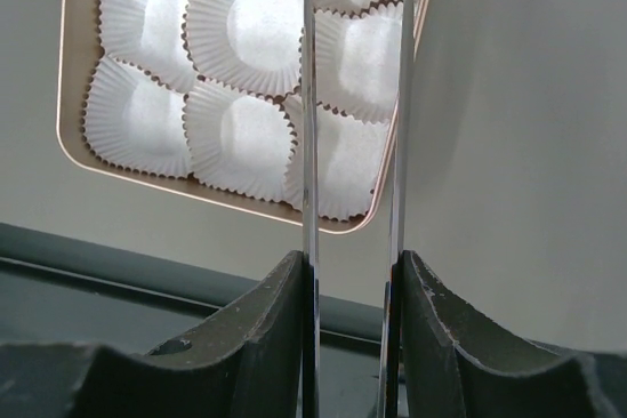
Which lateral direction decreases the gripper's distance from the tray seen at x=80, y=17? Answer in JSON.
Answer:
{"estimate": "left"}
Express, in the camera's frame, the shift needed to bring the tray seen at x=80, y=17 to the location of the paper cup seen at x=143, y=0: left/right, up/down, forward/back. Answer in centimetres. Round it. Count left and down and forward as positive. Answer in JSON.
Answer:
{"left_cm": -2, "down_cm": -2, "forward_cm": 3}
